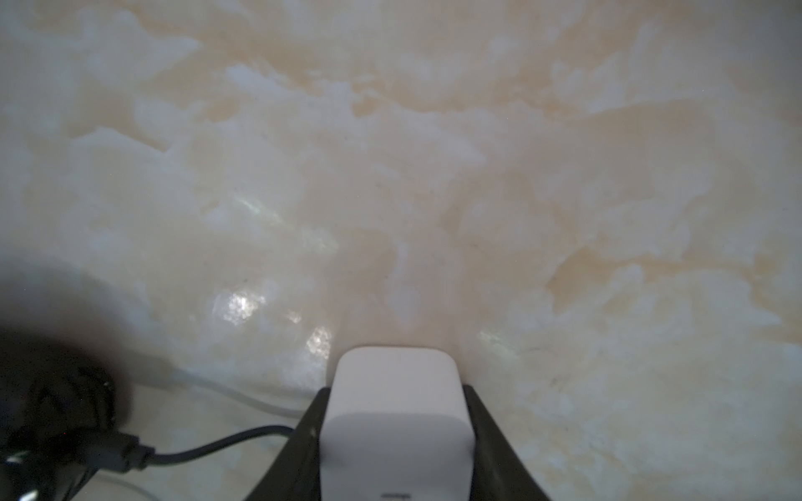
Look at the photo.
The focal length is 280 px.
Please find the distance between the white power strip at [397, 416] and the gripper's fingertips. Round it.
roughly 0.03 meters
